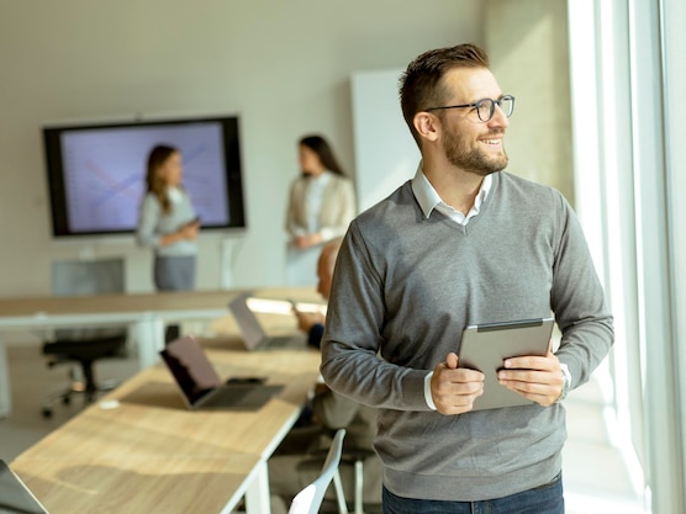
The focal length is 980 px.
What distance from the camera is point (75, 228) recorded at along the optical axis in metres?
8.88

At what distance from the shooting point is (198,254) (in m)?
9.07

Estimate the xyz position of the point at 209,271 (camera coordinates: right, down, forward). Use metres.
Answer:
(-1.23, 0.14, 9.04)

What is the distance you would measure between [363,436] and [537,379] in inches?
70.5

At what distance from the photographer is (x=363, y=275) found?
2029 mm

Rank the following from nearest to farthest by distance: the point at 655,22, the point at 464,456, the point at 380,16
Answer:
the point at 464,456 → the point at 655,22 → the point at 380,16

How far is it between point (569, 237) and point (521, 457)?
463mm

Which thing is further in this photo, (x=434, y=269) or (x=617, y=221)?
(x=617, y=221)

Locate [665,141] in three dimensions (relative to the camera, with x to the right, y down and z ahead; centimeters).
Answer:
(100, -36, 306)

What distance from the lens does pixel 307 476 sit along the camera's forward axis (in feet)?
11.6

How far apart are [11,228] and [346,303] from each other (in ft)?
25.7

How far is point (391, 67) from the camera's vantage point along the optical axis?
28.1 feet

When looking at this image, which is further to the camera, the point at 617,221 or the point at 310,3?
the point at 310,3

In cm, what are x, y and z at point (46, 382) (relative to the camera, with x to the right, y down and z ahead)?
(-232, 98, 768)

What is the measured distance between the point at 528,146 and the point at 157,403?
5.06 meters

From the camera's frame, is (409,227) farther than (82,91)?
No

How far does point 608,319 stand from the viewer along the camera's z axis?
207 cm

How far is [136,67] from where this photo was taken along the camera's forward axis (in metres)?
8.92

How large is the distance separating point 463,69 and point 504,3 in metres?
6.14

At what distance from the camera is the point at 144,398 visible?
375 cm

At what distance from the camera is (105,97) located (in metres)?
9.01

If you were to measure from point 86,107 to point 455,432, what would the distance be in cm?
774

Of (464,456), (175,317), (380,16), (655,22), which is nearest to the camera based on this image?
(464,456)
